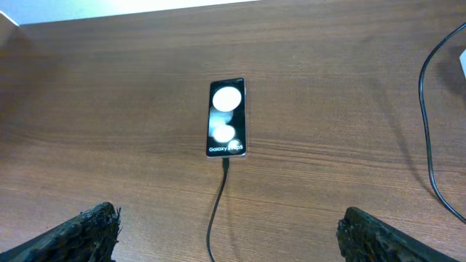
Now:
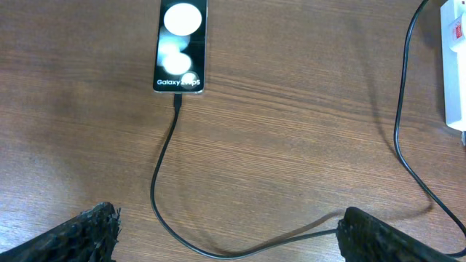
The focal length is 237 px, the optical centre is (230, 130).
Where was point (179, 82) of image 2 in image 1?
[226, 148]
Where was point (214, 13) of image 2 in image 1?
[251, 90]
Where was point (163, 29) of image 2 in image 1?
[212, 108]
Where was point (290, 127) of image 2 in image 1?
[324, 179]
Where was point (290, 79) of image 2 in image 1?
[319, 137]
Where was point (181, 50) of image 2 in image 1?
[227, 123]
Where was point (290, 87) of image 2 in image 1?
[320, 144]
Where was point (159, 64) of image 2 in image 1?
[210, 135]
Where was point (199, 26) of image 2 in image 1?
[239, 102]
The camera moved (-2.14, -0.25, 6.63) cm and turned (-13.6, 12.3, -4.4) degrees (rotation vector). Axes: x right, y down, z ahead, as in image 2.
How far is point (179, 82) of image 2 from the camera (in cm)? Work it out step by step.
Same point in image 1: (226, 148)
Lens distortion: small
Corrected for the turn = (226, 148) rotated by (13.6, -12.3, 4.4) degrees = (174, 89)
Disparity in y = 89 − 82 = 7 px, too small to triangulate
Depth by eye ≈ 33.1 cm
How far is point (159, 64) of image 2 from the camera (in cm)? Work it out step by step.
Same point in image 1: (210, 135)
Lens distortion: small
Corrected for the turn = (210, 135) rotated by (13.6, -12.3, 4.4) degrees = (158, 73)
Disparity in y = 73 − 64 = 9 px, too small to triangulate
Depth by eye ≈ 33.8 cm
